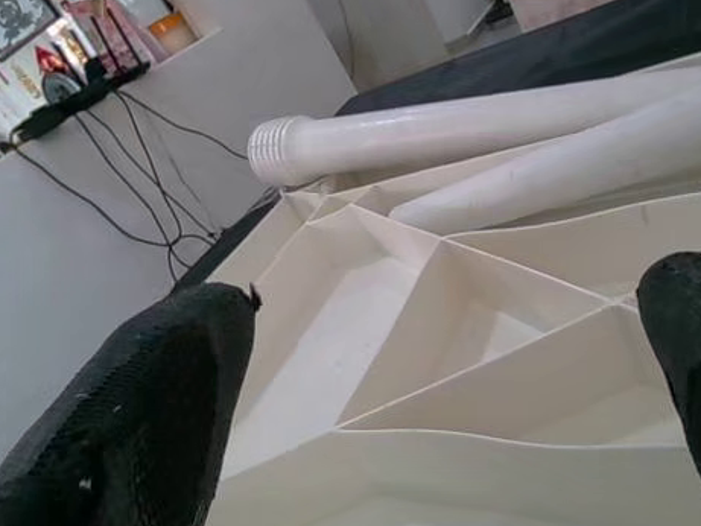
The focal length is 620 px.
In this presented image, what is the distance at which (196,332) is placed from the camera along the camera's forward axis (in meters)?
0.087

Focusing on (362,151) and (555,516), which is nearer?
(555,516)

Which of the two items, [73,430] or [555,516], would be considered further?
[555,516]

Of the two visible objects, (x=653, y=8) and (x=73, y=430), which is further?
(x=653, y=8)

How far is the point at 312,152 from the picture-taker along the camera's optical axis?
1.253 ft

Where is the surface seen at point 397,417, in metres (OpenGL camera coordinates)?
(0.015, -0.048, -0.195)

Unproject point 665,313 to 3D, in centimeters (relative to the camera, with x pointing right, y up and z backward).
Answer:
(4.7, -0.8, -9.1)

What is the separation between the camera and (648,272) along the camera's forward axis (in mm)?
100

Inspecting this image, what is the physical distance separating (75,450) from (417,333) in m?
0.175

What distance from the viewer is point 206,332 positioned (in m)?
0.088

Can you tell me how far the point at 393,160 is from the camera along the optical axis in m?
0.351

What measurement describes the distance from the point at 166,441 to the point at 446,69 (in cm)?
58.8

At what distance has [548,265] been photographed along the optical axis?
233 millimetres

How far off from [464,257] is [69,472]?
20.0 cm

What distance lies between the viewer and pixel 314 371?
0.286 m

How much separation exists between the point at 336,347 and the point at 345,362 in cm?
1.7

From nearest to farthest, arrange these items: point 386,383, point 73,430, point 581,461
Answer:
point 73,430 < point 581,461 < point 386,383

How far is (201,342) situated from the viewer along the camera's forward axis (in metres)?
0.086

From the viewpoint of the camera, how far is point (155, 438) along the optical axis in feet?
0.236

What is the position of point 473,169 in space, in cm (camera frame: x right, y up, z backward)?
(5.9, 4.5, -29.3)

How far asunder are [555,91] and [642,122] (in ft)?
0.241

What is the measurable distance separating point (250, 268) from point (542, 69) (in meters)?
0.285

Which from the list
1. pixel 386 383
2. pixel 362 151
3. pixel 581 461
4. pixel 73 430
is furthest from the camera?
pixel 362 151
